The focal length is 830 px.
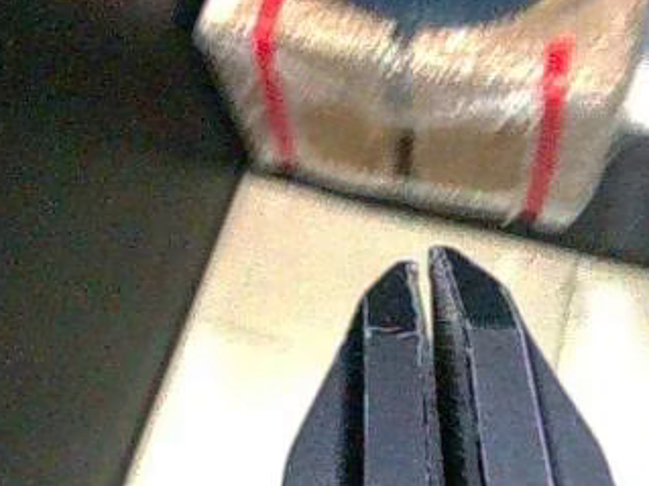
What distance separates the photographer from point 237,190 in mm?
866

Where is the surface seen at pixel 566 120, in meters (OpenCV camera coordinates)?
(0.176, -0.089, 0.600)

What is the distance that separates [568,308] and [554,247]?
0.061 metres

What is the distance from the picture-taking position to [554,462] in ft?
0.245

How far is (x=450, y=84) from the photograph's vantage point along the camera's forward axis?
599mm

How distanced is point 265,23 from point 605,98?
254 millimetres

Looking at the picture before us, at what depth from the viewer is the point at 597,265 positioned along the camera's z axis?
2.651 feet

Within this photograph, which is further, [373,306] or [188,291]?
[188,291]

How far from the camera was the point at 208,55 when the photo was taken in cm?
66.9

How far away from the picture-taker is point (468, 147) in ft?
2.180

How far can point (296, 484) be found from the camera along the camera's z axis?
0.256 feet

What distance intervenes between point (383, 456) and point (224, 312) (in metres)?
0.750

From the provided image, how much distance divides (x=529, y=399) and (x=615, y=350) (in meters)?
0.743

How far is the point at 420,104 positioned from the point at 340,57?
70mm

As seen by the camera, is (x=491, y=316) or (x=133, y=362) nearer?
(x=491, y=316)

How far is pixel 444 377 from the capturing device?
3.35 inches

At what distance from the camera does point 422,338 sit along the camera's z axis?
0.089m

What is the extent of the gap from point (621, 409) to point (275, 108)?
407 millimetres

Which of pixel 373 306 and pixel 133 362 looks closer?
pixel 373 306

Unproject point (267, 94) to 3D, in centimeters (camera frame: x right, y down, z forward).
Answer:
(-4.8, -12.6, 69.5)

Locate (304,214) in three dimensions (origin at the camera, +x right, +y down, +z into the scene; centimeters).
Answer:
(-2.1, -3.0, 85.1)
